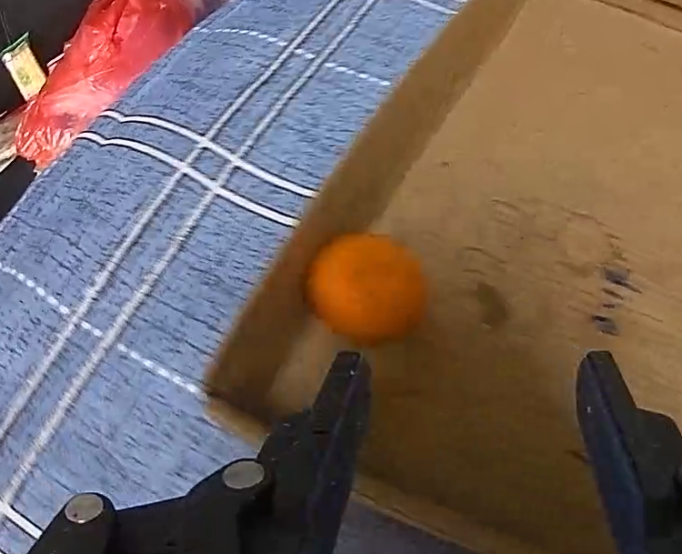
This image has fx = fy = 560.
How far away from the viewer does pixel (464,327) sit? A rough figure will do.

178 mm

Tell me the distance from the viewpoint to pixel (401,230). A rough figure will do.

201 mm

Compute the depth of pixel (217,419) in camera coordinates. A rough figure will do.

137 mm

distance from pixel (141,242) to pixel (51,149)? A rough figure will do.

485 mm

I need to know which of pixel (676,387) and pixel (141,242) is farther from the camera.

pixel (141,242)

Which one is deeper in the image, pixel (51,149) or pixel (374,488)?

pixel (51,149)

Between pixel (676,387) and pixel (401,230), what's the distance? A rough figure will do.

111 mm

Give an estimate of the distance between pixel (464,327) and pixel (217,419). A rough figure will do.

85 mm

